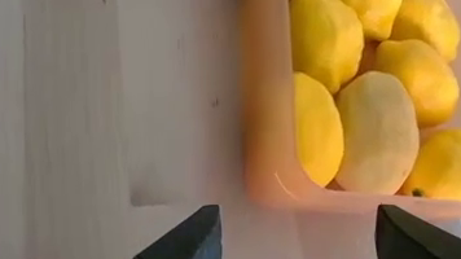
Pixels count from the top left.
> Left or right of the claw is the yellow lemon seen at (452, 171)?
Confirmed: right.
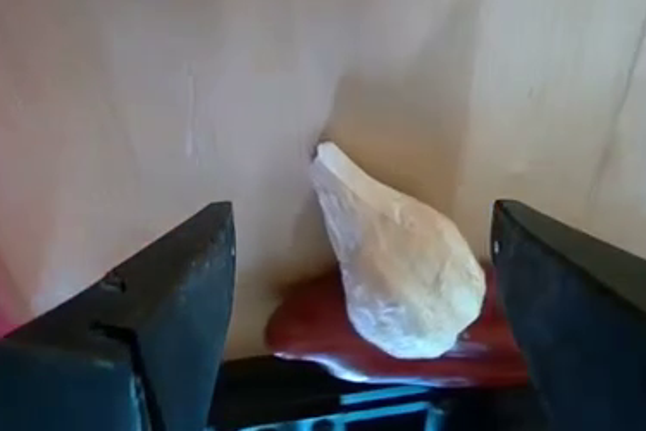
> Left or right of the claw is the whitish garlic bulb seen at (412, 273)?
Confirmed: right.
